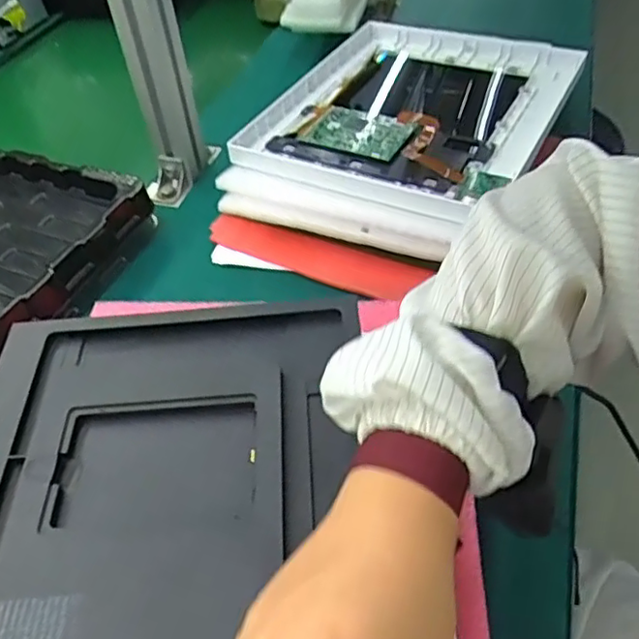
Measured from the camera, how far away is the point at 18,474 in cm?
37.0

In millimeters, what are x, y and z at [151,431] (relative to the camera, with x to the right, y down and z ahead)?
(-104, 69, 388)

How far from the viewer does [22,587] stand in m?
0.322

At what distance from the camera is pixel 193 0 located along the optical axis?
117.8 cm

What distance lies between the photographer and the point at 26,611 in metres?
0.314

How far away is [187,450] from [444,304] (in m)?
0.180

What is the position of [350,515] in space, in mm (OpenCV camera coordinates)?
(12, 76, 244)

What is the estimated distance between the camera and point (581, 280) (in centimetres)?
27.7

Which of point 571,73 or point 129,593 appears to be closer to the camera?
point 129,593

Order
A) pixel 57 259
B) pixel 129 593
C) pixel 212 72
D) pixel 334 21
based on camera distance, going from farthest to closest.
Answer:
pixel 212 72 > pixel 334 21 > pixel 57 259 > pixel 129 593

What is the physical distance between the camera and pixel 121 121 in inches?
44.63

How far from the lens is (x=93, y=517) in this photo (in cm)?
35.2

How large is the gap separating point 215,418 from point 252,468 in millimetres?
43

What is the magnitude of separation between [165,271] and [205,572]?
0.328m

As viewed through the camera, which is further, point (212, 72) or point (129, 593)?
point (212, 72)

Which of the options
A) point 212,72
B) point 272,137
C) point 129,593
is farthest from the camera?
point 212,72

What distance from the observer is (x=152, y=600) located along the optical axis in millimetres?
318

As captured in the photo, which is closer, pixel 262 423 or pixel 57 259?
pixel 262 423

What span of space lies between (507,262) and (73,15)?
1.034 m

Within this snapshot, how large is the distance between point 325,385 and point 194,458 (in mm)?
133

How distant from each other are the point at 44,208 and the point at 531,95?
49.5 cm

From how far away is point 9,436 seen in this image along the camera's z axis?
0.386m

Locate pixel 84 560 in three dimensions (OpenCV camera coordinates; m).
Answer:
(-0.124, 0.127, 0.332)
